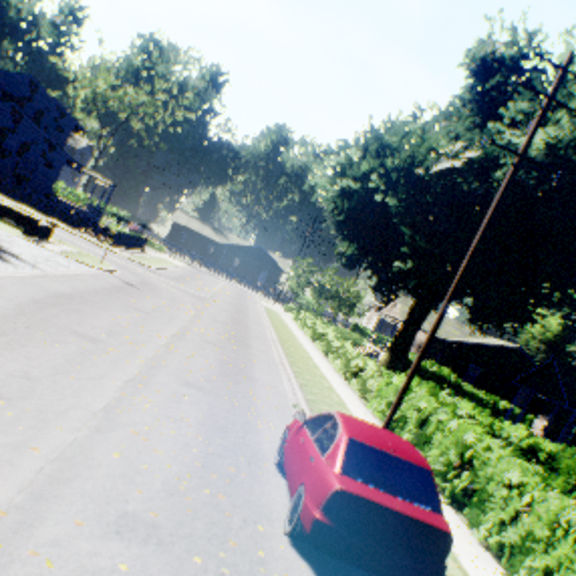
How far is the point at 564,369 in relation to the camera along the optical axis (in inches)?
1440

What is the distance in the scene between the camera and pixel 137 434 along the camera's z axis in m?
9.66

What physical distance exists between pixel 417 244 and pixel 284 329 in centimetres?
1166

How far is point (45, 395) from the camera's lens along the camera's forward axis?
9.40 m

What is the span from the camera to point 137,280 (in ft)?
105

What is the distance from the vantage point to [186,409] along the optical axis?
12389 millimetres

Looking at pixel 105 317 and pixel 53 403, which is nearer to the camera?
pixel 53 403

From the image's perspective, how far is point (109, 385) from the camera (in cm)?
1153

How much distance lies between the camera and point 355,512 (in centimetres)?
773

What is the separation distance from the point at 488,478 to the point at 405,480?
6.44 metres

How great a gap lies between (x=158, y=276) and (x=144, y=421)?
99.0ft

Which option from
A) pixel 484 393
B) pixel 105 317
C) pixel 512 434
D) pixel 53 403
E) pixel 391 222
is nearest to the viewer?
pixel 53 403

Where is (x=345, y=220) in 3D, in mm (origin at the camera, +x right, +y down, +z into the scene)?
(3629, -4193, 43065)

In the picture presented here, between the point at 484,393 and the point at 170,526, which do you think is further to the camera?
the point at 484,393

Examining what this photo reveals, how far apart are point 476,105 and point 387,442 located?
111ft

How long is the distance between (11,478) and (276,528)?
373cm

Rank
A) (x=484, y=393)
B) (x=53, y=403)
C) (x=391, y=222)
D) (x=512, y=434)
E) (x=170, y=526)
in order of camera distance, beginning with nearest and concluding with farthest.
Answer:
(x=170, y=526), (x=53, y=403), (x=512, y=434), (x=391, y=222), (x=484, y=393)

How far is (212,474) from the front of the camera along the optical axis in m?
9.47

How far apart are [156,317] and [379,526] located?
1614 cm

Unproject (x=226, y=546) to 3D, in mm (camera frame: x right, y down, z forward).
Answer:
(-732, 3057, 7306)

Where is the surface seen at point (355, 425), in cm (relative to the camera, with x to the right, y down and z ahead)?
(96, 207, 940)

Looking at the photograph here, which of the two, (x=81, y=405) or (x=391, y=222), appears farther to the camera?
(x=391, y=222)

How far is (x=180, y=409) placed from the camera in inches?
479
